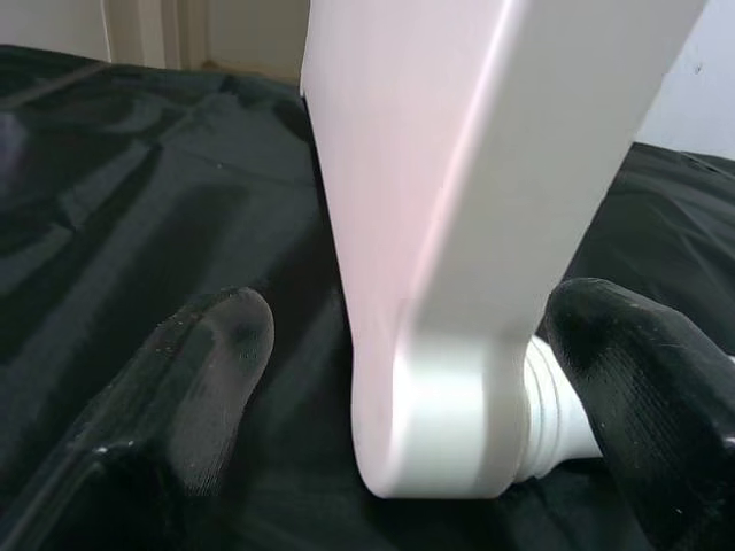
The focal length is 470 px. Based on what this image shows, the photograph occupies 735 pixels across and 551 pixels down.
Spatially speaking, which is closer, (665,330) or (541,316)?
(665,330)

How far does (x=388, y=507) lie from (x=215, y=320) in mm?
78

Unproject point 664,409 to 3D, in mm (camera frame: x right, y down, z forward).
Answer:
(41, 18, 65)

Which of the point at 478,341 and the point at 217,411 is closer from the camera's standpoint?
the point at 217,411

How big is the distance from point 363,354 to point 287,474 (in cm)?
4.2

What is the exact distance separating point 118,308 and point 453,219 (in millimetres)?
123

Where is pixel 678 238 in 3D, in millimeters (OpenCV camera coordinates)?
(200, -26, 301)

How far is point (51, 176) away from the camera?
0.238 m

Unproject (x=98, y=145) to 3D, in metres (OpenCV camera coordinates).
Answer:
(-0.169, -0.082, 0.285)

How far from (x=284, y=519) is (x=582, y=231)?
0.332 ft

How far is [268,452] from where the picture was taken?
0.130 meters

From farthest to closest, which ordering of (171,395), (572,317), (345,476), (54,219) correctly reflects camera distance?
(54,219) → (345,476) → (572,317) → (171,395)

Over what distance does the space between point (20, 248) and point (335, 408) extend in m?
0.141

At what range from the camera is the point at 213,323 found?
0.251 feet

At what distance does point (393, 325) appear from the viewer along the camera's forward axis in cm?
12.5

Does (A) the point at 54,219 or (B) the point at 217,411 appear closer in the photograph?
(B) the point at 217,411

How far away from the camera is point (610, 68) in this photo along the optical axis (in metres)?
0.089

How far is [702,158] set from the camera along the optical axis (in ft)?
1.686

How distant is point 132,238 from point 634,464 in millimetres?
199

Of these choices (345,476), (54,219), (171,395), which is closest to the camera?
(171,395)

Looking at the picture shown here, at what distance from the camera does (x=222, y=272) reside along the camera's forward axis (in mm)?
190

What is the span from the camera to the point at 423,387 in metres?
0.122

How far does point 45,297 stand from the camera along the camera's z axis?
0.160 metres
